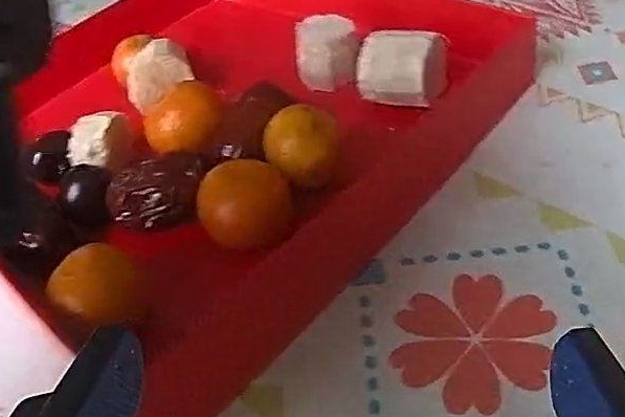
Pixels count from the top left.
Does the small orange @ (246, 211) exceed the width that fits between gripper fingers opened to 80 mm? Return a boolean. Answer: False
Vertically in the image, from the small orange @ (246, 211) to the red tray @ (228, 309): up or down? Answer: Down
